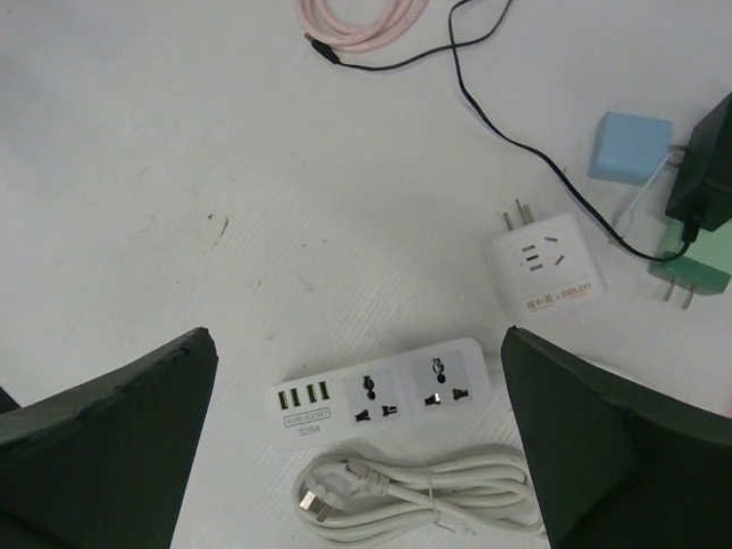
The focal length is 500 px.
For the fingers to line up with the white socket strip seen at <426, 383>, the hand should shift 4.2 cm to the right.
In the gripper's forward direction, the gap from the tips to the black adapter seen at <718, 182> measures 13.8 cm.
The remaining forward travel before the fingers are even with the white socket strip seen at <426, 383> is 7.6 cm.
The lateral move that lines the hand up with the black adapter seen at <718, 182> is 20.2 cm to the right.
